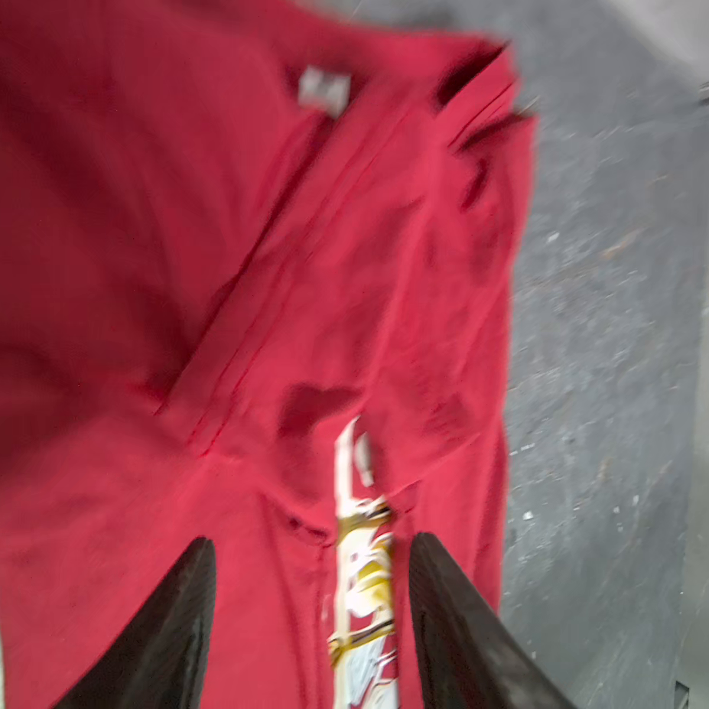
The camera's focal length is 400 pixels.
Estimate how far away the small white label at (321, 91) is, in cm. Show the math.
Real size ≈ 1.9 cm
Edges: (298, 85), (348, 98)
Size in the image = √((348 - 298)² + (98 - 85)²) = 52 px
Distance = focal length · real size / size in the image = 400 · 1.9 / 52 = 14.6 cm
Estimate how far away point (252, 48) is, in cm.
12.8
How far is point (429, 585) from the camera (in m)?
0.085
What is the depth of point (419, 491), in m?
0.196
